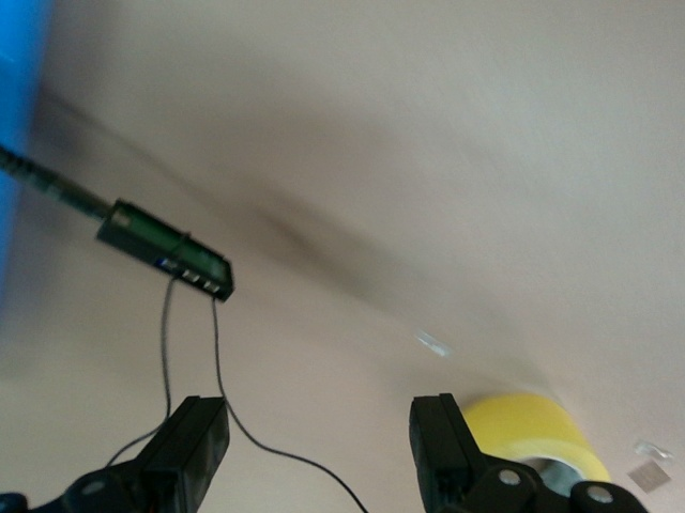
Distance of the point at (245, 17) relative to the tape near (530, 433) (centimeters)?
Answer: about 33.1 cm
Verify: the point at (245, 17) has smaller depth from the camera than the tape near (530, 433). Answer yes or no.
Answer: yes
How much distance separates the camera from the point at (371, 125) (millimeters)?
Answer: about 262 mm
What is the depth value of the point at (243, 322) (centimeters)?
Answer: about 31.4 cm
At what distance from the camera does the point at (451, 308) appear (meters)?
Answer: about 0.303 m
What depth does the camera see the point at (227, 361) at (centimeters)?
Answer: about 32.7 cm
